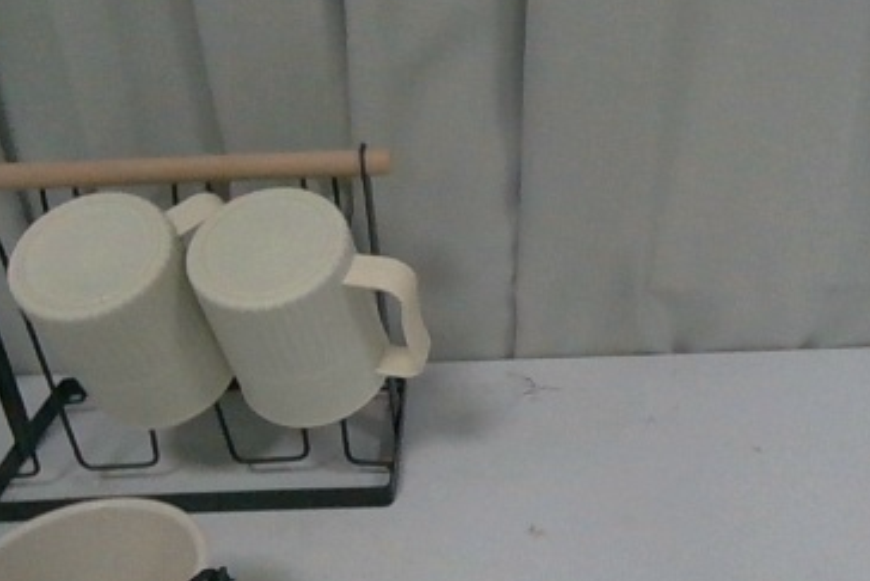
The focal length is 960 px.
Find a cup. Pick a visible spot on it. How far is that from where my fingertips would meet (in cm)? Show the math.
Where the fingertips would meet: at (580, 574), depth ≈ 10.0 cm
Cup: at (283, 283), depth ≈ 41.9 cm
Forward = object depth - fingertip depth = 41.9 - 10.0 = 31.9 cm
Right of the fingertips ≈ -10.6 cm
Down from the fingertips ≈ -5.7 cm
Total distance = √(forward² + right² + down²) = √(31.9² + (-10.6)² + (-5.7)²) = 34.1 cm
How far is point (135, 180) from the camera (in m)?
0.480
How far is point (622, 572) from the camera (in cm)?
47.4
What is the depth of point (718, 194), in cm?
57.4
